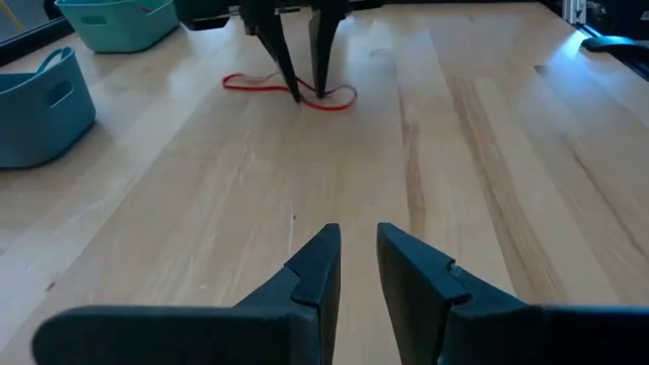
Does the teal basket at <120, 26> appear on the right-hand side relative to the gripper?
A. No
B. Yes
A
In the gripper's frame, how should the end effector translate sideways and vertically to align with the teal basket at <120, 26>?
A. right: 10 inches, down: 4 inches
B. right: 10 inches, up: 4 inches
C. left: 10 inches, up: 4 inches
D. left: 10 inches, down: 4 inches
C
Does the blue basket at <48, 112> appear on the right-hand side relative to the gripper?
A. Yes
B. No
B
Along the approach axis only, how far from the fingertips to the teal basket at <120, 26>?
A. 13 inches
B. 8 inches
A
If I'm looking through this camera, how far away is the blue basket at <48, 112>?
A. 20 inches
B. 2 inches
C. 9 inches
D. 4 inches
C
